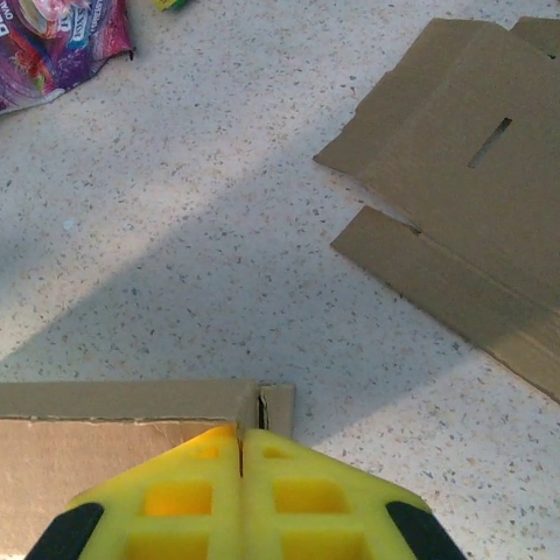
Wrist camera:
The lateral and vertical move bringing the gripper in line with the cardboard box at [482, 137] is 144 mm right and 32 mm up.
